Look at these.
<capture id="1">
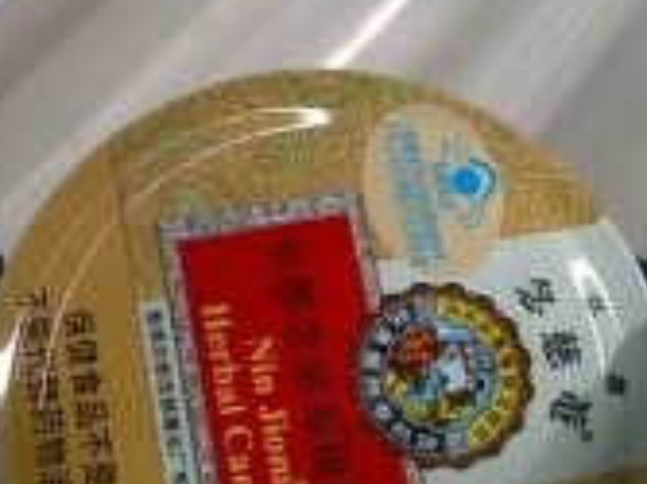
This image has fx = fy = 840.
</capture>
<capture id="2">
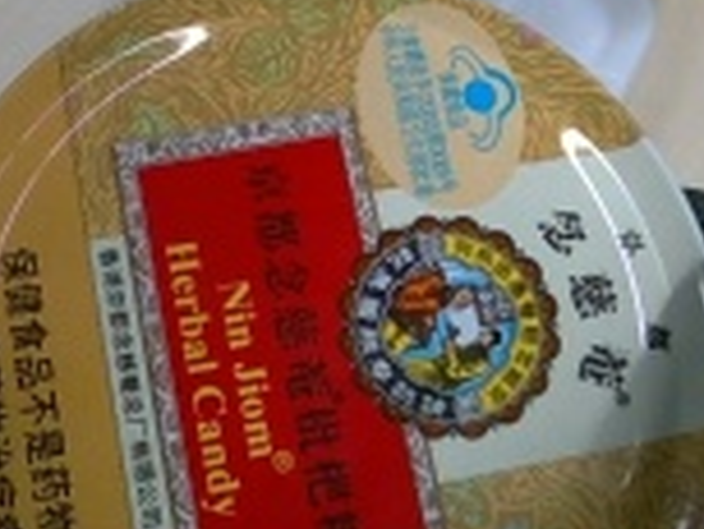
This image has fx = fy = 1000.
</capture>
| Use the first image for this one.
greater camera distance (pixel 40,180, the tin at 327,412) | Pixel 40,180 |
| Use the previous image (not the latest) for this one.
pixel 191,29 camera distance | 26cm |
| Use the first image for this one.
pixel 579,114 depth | 26cm |
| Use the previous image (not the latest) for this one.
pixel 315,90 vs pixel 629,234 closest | Pixel 315,90 |
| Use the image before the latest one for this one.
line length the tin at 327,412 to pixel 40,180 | 18cm |
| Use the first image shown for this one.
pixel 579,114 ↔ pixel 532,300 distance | 19cm |
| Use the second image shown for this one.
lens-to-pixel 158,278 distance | 8cm |
